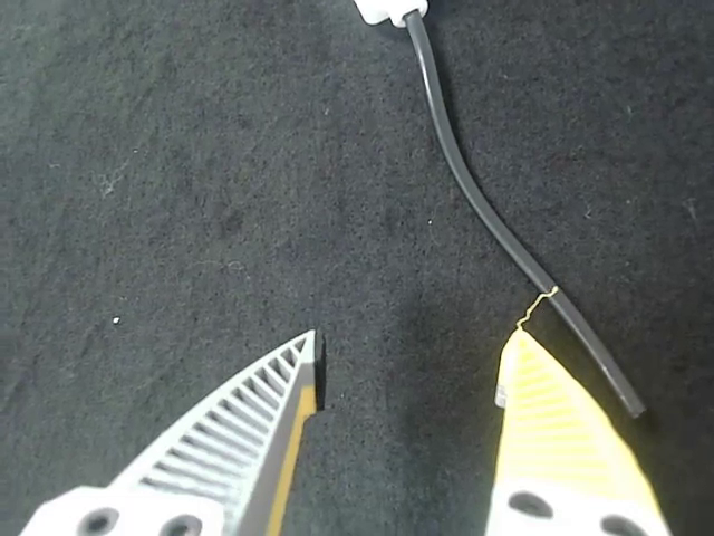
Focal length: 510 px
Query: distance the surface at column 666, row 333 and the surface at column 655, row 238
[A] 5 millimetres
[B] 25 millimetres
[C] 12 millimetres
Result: B
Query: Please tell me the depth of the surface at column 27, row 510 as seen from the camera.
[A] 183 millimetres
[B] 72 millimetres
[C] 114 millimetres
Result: A
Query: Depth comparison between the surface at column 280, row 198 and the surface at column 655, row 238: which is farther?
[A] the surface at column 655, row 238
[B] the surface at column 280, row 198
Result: B
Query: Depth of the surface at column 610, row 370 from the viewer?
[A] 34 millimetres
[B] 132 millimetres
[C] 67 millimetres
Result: B
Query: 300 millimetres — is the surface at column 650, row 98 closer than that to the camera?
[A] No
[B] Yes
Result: B
